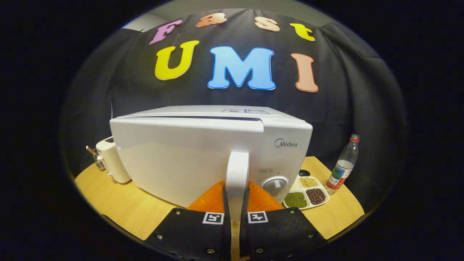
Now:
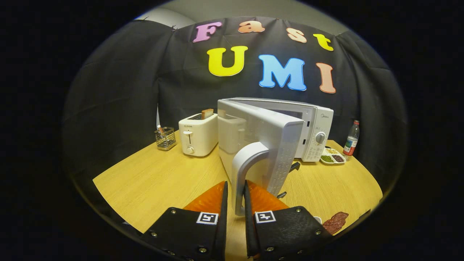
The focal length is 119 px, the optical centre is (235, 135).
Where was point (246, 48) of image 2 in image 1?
[197, 42]
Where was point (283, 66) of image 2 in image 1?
[243, 58]
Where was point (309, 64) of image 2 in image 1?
[280, 55]
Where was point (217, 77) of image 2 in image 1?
[161, 81]
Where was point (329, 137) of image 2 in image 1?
[308, 152]
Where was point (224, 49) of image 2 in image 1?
[173, 47]
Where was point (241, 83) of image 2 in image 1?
[187, 87]
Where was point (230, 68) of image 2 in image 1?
[175, 68]
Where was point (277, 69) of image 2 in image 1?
[234, 63]
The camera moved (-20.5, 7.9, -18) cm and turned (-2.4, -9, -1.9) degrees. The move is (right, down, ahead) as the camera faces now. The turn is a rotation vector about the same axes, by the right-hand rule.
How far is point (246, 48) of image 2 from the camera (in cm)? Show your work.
Match in image 1: (197, 42)
Lens distortion: too large to triangulate
Depth by eye ≈ 63.6 cm
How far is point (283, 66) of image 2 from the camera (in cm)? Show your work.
Match in image 1: (243, 58)
Lens distortion: too large to triangulate
Depth by eye ≈ 63.4 cm
